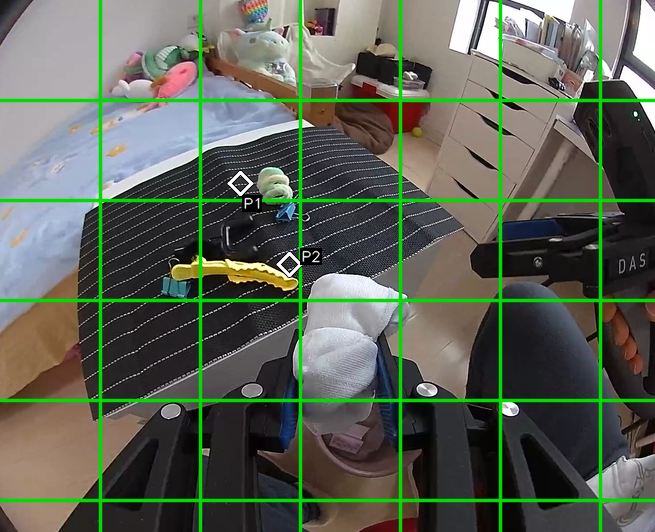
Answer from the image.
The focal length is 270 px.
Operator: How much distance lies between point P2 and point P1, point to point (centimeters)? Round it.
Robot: 14 cm
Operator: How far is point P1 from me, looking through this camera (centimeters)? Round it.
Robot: 31 cm
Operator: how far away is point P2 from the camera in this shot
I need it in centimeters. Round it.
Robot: 24 cm
